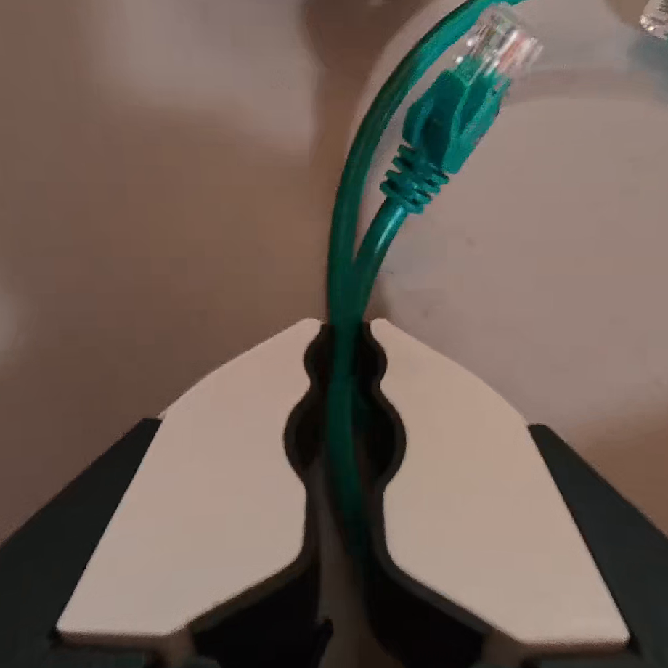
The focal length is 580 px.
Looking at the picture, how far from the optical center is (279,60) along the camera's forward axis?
0.163 metres

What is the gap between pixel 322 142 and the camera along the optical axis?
0.159 meters

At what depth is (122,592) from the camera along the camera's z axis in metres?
0.068

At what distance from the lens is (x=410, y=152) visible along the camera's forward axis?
12.4 cm

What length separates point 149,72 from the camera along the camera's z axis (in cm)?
16.3

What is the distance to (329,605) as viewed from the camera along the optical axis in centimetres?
13.8

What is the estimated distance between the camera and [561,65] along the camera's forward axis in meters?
0.162

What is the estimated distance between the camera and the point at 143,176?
0.517 feet

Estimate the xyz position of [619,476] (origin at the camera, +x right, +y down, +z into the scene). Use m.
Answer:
(0.072, 0.036, 0.144)

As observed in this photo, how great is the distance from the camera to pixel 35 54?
163 mm

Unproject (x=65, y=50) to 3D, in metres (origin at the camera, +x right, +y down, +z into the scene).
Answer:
(-0.072, -0.076, 0.164)
